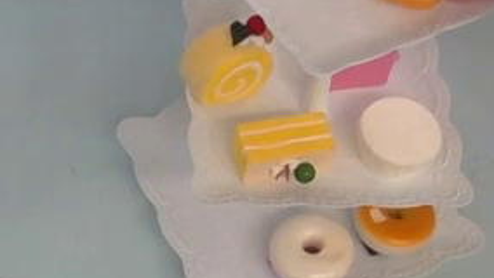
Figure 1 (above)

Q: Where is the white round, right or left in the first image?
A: right
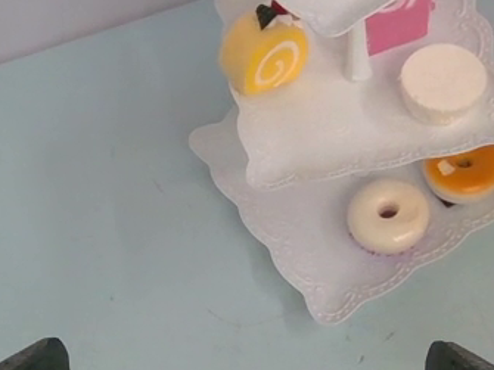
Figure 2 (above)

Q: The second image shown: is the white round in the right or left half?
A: right
